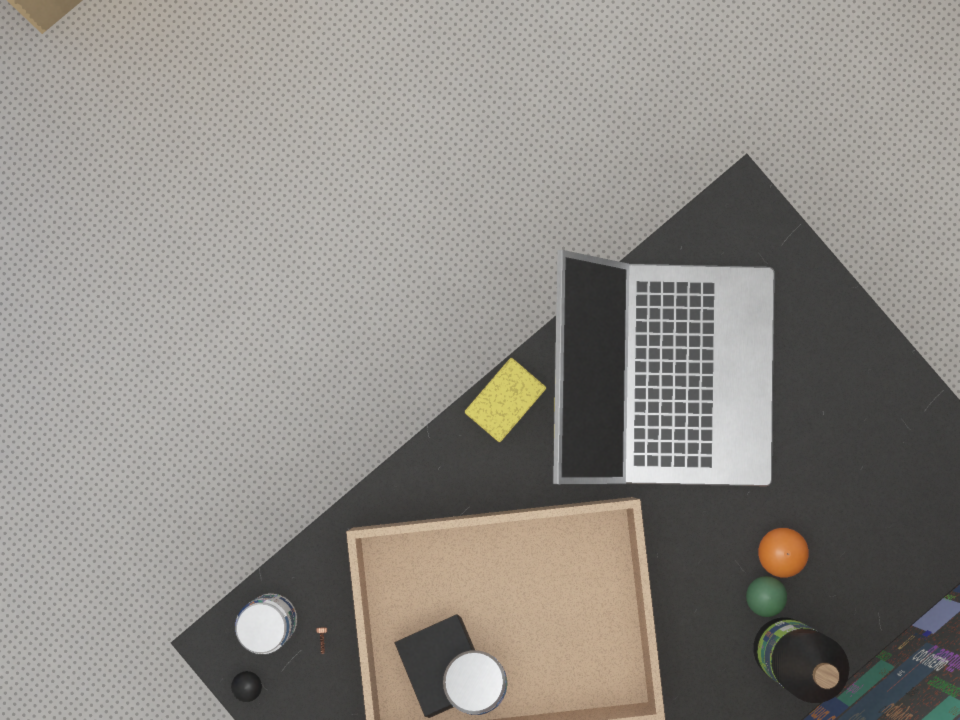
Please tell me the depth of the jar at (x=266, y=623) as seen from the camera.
241 cm.
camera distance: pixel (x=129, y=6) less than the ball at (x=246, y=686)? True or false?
False.
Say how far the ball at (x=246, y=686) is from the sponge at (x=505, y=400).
54 cm.
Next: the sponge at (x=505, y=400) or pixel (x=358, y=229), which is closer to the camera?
The sponge at (x=505, y=400).
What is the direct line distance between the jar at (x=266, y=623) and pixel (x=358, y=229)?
101 cm.
